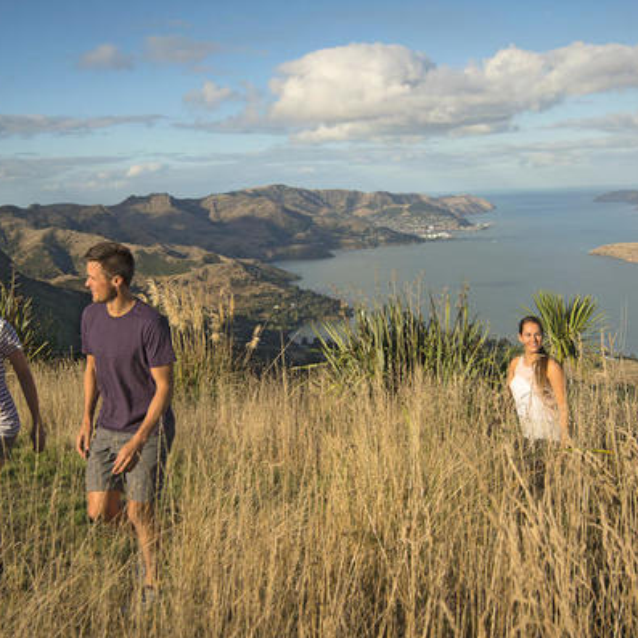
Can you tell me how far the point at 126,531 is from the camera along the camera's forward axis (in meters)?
3.78

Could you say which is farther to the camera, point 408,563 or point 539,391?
point 539,391

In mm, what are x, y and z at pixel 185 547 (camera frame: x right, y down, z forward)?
(-554, 947, 2620)

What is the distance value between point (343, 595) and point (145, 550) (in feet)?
4.23

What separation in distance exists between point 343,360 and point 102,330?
4692mm

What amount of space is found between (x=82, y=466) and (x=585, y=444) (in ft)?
13.3

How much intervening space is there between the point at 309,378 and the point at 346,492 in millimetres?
4830

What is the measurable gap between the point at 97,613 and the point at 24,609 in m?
0.25

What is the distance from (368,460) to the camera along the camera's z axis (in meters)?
2.92

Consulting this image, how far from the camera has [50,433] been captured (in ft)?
21.3

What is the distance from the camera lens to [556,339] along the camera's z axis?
12.2 meters

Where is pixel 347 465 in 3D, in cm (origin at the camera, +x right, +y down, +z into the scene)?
(13, 69, 300)

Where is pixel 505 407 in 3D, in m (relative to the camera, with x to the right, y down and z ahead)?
(1.33, 0.63, 4.61)

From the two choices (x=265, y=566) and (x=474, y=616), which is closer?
(x=474, y=616)

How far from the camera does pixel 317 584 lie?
7.59 ft

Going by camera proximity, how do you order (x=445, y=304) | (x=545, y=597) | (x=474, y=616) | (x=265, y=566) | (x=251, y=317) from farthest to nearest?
(x=251, y=317) > (x=445, y=304) > (x=265, y=566) > (x=474, y=616) > (x=545, y=597)

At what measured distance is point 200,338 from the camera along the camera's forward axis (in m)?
7.76

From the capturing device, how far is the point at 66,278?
184 ft

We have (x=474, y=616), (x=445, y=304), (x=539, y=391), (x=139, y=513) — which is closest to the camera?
(x=474, y=616)

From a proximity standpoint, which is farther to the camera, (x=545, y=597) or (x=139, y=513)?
(x=139, y=513)

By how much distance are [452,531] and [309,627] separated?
75 cm

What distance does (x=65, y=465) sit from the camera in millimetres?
5452

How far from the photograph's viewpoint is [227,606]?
2.10m
